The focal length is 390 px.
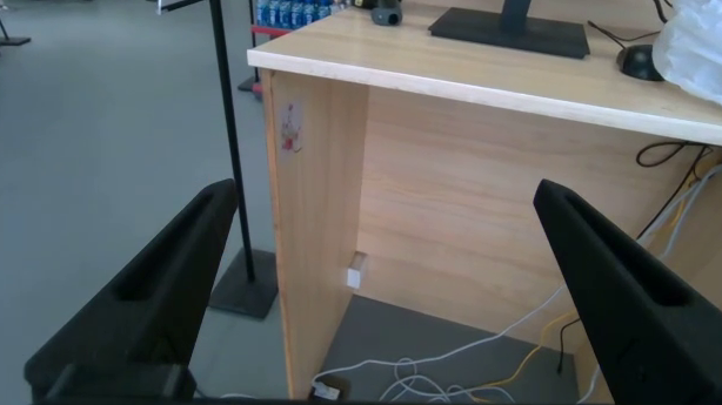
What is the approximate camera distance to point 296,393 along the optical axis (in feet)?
3.177

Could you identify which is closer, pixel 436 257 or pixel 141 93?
pixel 436 257

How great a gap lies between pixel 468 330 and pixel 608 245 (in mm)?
1190

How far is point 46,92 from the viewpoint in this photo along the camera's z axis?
245.8 cm

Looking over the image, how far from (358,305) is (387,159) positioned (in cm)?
53.2

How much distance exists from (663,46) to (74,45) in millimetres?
3910

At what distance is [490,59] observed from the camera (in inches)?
18.69

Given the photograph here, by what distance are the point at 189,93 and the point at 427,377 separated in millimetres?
2260

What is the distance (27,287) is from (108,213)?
406 mm

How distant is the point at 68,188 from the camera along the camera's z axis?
5.774ft

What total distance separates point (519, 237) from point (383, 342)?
1.667 ft

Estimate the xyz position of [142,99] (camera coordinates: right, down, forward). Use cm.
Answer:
(-138.3, -65.5, 239.6)

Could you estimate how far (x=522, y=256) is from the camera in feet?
3.370

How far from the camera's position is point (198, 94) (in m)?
2.460

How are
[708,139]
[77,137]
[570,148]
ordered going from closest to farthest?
[708,139], [570,148], [77,137]

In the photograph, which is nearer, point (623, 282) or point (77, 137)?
point (623, 282)

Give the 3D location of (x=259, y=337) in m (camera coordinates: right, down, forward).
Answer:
(-0.311, 0.413, 1.151)

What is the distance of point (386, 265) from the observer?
1.191 meters

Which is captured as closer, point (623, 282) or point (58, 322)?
point (623, 282)

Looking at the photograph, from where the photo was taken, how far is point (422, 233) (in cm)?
107.9

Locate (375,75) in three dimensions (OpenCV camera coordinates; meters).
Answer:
(0.015, -0.134, 0.404)

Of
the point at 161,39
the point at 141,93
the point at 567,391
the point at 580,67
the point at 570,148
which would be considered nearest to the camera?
the point at 580,67

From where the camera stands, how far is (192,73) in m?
2.721
